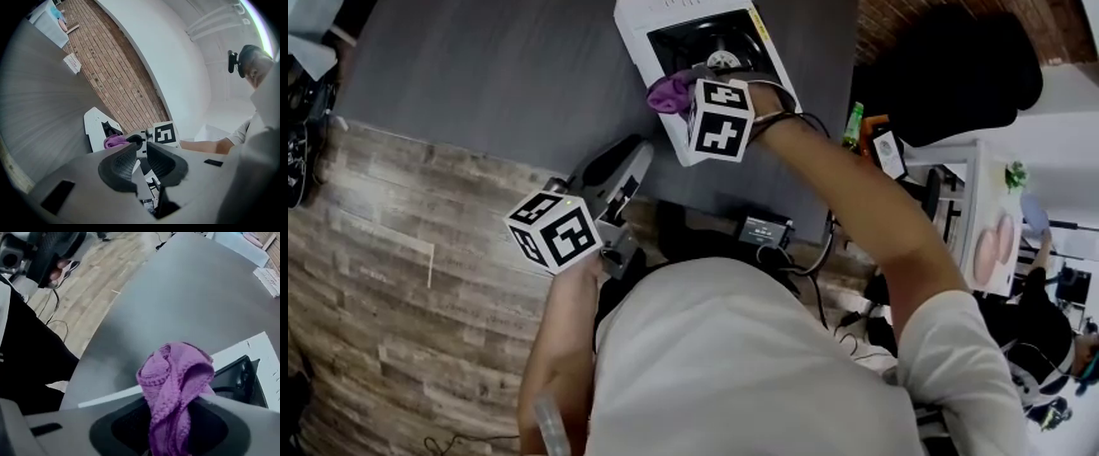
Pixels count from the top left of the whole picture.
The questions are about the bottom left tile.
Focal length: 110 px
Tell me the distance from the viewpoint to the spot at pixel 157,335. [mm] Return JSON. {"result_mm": 238}
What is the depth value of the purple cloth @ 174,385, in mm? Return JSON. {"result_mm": 78}
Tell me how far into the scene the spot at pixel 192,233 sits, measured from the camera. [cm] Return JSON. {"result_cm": 42.6}
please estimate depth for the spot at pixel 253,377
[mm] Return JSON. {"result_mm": 100}
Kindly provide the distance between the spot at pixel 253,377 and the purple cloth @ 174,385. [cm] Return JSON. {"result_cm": 12.4}
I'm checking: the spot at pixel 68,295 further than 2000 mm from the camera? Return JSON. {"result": false}
